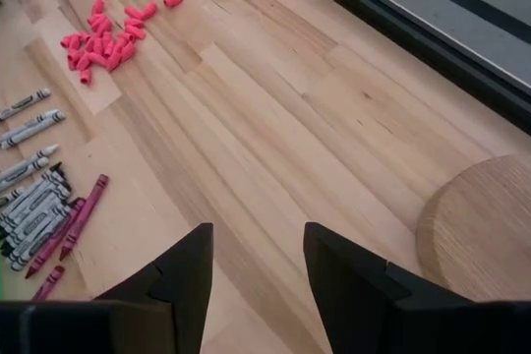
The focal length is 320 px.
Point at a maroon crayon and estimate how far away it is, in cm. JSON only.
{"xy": [78, 226], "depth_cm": 31.3}
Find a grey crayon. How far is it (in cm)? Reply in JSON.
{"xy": [42, 93], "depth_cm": 39.0}
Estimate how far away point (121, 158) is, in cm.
33.8
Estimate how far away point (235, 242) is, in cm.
28.3
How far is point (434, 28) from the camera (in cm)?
30.7
